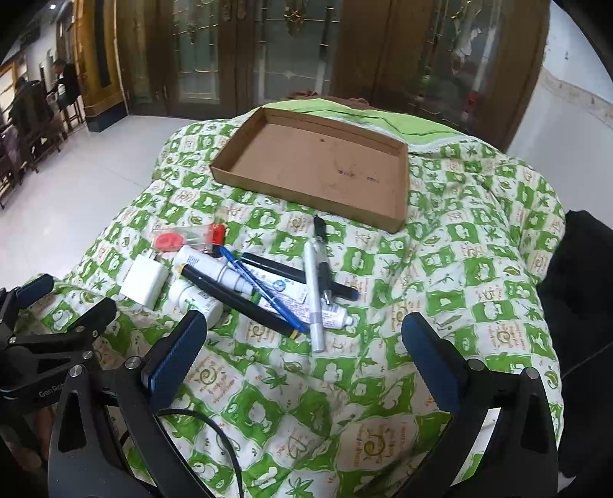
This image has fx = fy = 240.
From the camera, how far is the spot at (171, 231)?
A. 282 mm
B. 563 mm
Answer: A. 282 mm
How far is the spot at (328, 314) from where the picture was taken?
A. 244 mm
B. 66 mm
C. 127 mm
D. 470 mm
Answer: A. 244 mm
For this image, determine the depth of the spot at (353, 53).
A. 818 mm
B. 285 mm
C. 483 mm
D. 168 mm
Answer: A. 818 mm
